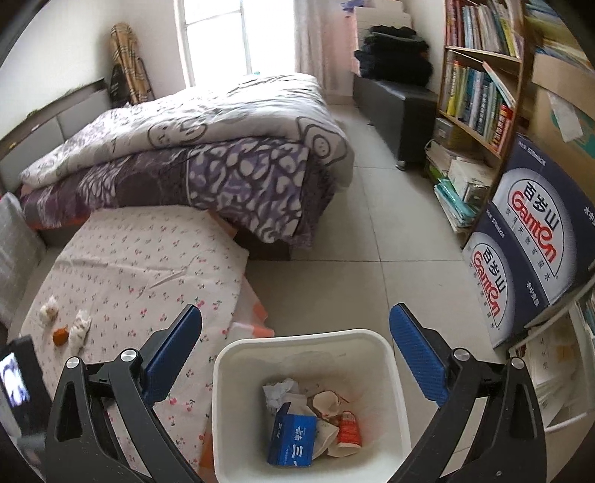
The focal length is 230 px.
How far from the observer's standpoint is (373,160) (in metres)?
1.124

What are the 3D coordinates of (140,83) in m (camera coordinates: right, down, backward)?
(-1.747, -1.762, -1.674)

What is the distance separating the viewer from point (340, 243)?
73.4 centimetres

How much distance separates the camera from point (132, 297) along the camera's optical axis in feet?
1.039

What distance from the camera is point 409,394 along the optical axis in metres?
0.403

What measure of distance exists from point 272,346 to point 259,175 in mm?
325

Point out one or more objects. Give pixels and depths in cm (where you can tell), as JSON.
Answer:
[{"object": "tissues", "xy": [80, 326]}, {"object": "bookshelf", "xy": [481, 73]}, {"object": "white trash bin", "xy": [308, 407], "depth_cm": 34.4}]

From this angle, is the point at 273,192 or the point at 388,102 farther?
the point at 388,102

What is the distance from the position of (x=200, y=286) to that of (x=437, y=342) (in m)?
0.331

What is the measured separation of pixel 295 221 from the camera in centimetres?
49.1

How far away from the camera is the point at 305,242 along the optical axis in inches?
20.47

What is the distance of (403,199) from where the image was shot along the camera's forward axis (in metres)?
0.884

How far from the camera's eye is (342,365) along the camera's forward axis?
34.6 centimetres

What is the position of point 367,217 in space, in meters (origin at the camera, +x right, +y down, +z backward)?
(0.255, -0.087, -0.818)

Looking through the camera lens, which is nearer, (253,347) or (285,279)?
(253,347)

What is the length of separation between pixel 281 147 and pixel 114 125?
1.674 metres

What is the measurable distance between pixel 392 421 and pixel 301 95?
0.900m

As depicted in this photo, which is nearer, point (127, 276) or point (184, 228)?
point (127, 276)
